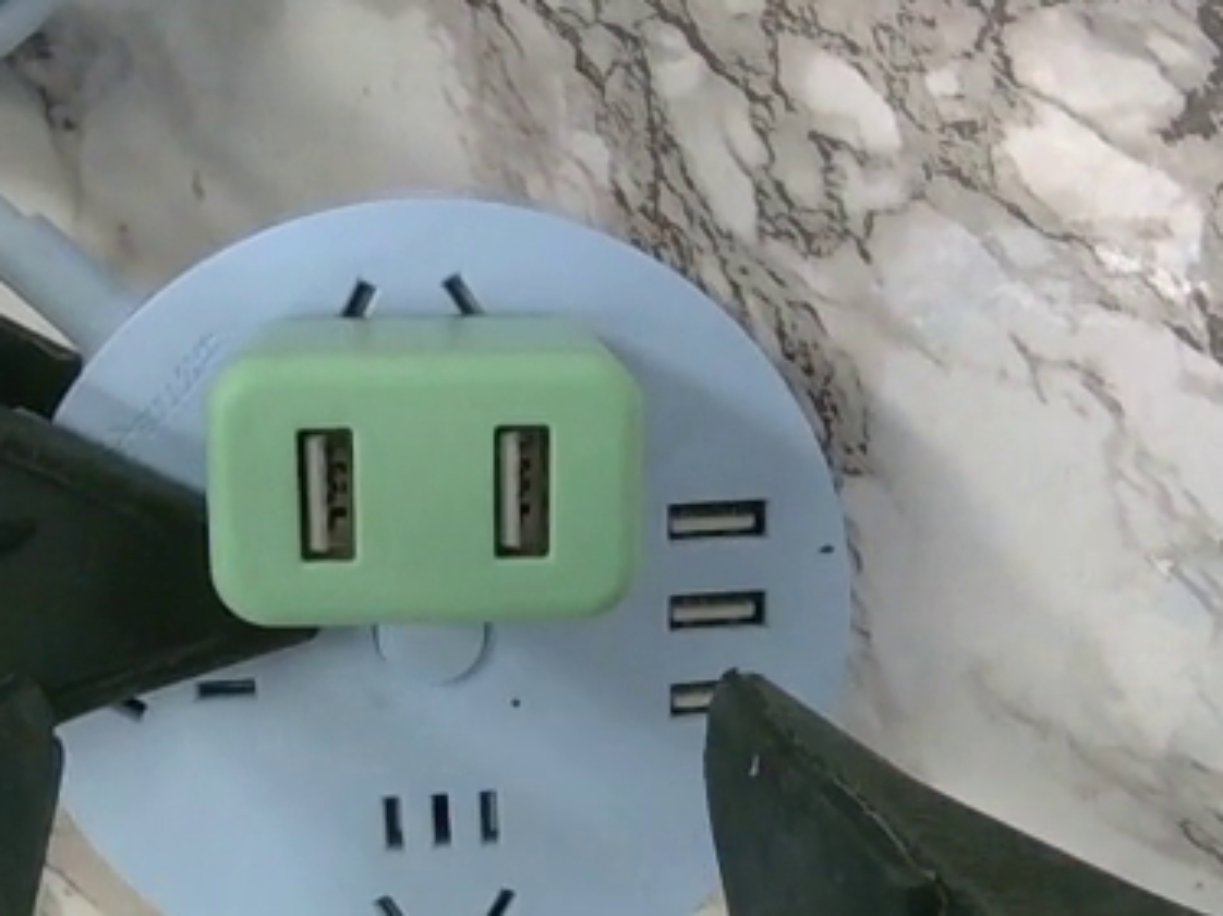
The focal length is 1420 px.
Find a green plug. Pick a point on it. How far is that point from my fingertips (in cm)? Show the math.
Where the fingertips would meet: pixel (373, 706), depth ~ 14.9 cm
Green plug: pixel (420, 436), depth ~ 12.8 cm
Forward = object depth - fingertip depth = 12.8 - 14.9 = -2.1 cm
Right of the fingertips ~ 0.5 cm
Down from the fingertips ~ -2.7 cm
Distance = sqrt(forward**2 + right**2 + down**2) = sqrt((-2.1)**2 + 0.5**2 + (-2.7)**2) = 3.5 cm
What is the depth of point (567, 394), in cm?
12.8
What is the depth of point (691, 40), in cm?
24.1
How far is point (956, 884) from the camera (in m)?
0.09
